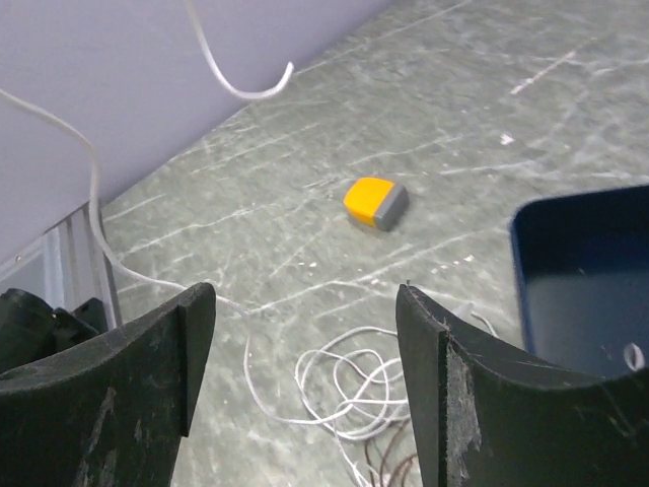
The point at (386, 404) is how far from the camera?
Approx. 33 cm.

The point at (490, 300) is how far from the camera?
Approx. 34 cm.

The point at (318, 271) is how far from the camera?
Approx. 42 cm.

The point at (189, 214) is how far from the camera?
Approx. 54 cm.

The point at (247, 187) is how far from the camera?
Approx. 53 cm.

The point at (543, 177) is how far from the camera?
Approx. 39 cm.

